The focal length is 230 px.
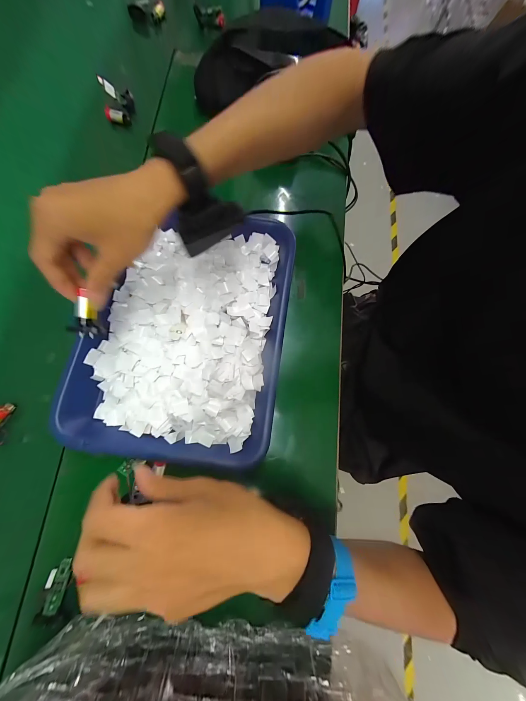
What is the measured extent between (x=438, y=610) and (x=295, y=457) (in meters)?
0.323

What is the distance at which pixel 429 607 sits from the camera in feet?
0.671

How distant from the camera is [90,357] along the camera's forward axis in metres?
0.287

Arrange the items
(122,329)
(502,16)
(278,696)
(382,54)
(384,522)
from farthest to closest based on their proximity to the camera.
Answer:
1. (502,16)
2. (384,522)
3. (122,329)
4. (382,54)
5. (278,696)

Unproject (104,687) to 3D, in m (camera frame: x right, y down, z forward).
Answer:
(-0.125, 0.266, 0.181)

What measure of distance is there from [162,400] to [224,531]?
17.5cm

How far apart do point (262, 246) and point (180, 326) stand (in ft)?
0.555

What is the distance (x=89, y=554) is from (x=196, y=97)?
646mm

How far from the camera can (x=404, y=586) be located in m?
0.209

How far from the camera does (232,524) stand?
15.6 centimetres

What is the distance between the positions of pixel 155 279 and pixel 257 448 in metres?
0.267

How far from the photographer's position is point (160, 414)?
28.2cm

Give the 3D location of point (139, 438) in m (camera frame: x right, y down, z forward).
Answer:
(-0.145, 0.103, 0.269)

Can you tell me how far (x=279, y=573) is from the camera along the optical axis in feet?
0.509

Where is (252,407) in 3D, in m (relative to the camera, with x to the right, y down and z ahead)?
(-0.013, 0.072, 0.292)

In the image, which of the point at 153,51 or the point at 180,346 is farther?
the point at 153,51

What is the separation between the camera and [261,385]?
287 millimetres

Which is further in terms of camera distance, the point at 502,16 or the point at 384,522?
the point at 502,16

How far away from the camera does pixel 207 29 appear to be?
17.99 inches

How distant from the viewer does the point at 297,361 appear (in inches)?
22.87

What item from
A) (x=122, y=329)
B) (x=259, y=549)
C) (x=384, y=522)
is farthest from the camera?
(x=384, y=522)

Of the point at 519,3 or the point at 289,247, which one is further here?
the point at 519,3

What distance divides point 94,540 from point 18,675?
0.165 metres
